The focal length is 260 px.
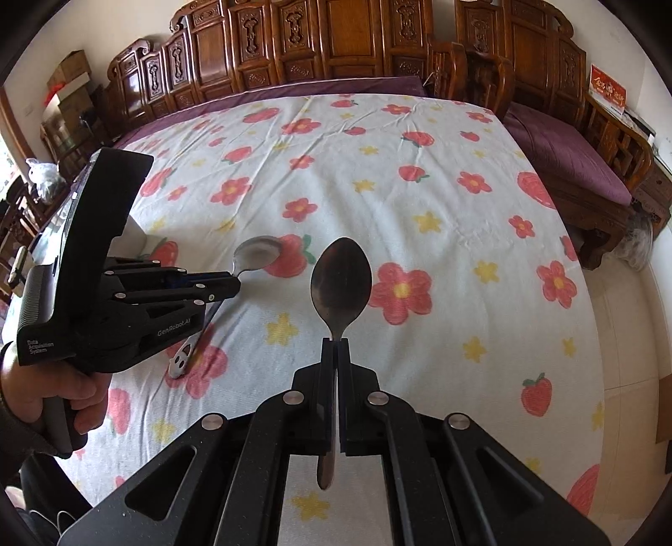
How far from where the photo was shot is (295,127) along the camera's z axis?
0.379 meters

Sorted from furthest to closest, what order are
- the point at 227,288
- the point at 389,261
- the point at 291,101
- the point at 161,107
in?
1. the point at 161,107
2. the point at 291,101
3. the point at 389,261
4. the point at 227,288

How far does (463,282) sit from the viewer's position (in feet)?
0.663

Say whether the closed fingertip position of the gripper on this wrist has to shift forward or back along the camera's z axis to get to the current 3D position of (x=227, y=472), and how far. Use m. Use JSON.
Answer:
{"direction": "back", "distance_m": 0.073}

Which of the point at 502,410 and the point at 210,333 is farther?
the point at 210,333

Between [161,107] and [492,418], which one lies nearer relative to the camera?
[492,418]

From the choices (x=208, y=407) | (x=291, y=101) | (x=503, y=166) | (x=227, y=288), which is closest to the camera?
(x=208, y=407)

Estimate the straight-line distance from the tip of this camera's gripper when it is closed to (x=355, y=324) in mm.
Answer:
67

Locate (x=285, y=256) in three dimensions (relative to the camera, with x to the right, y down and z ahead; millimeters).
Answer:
(-45, -25, 234)

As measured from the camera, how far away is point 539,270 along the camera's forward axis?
198mm

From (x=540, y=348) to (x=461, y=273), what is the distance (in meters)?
0.100

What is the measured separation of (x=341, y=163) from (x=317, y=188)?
58mm

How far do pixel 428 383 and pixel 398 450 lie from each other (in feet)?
0.402

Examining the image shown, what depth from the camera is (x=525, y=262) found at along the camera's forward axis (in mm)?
204

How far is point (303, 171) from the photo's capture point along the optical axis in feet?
0.992

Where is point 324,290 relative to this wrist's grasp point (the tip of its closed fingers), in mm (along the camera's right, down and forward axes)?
(-6, -33, -3)

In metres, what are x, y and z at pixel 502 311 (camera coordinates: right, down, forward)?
(0.141, 0.023, 0.184)

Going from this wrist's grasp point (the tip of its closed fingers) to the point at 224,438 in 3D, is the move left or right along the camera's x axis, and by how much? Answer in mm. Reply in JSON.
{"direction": "left", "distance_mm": 33}

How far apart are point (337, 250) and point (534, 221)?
259mm

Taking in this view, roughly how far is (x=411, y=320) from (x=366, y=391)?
114 mm

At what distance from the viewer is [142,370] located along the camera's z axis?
18.7 centimetres

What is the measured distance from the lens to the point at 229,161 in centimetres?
34.4

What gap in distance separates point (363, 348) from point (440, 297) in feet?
0.248

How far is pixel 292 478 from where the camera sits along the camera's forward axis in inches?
5.47

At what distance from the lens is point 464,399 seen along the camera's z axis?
0.507 ft

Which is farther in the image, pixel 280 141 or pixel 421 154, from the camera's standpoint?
pixel 280 141

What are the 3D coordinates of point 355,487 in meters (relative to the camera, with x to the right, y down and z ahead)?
(0.014, 0.135, 0.132)
